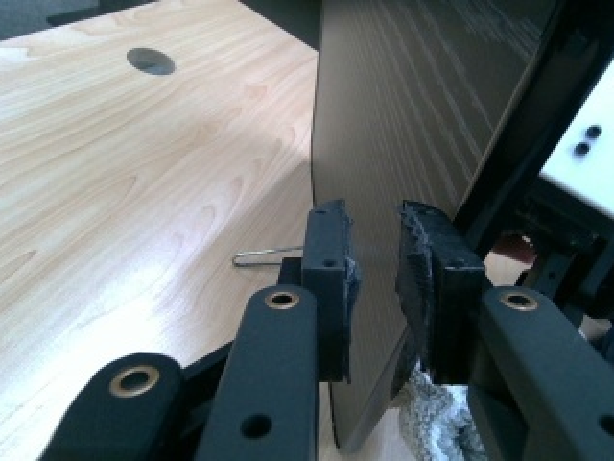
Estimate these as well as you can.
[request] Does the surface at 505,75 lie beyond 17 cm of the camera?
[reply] no
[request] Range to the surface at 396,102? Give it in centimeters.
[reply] Roughly 15.6 cm from the viewpoint.
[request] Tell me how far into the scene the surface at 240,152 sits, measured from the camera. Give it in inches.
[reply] The surface at 240,152 sits about 16.5 in away.
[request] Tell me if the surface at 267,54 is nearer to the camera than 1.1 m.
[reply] yes
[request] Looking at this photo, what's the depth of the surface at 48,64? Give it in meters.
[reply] Approximately 0.396 m.
